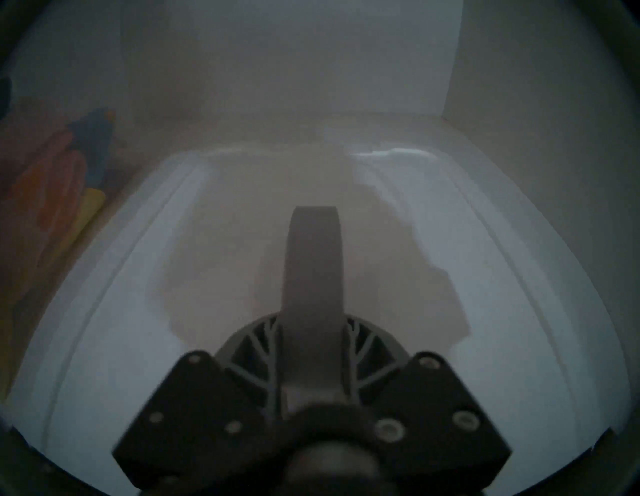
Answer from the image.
> Report the depth value at point (432, 211). Answer in cm. Round it.
Its depth is about 19 cm.
> Distance between point (140, 113) and point (491, 57) please
Answer in cm. Round it.
It's about 58 cm.
> Measure point (432, 211) to point (149, 204), straight line. Answer in cm. Round it.
I get 24 cm.
> Of the two, point (140, 113) and point (164, 185), which is closest to the camera?
Point (164, 185) is closer.
> For this image, determine the depth of point (149, 204). Answer in cm. Round it.
That's 20 cm.
